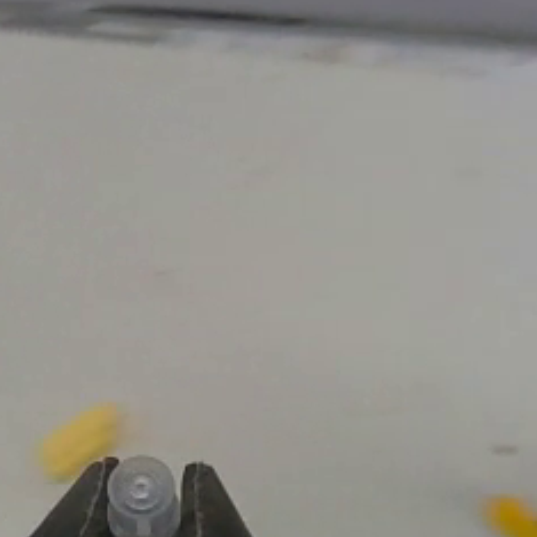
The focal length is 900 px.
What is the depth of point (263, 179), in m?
0.517
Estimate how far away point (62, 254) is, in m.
0.532
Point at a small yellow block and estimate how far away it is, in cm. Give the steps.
Pixel: (90, 433)
Opposite edges: (43, 468), (120, 415)
Size in pixels = sqrt((120 - 43)**2 + (468 - 415)**2) = 93 px
True size ~ 5.0 cm
Distance from the camera = focal length * true size / size in pixels = 900 * 5.0 / 93 = 48.4 cm
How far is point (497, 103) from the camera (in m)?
0.498
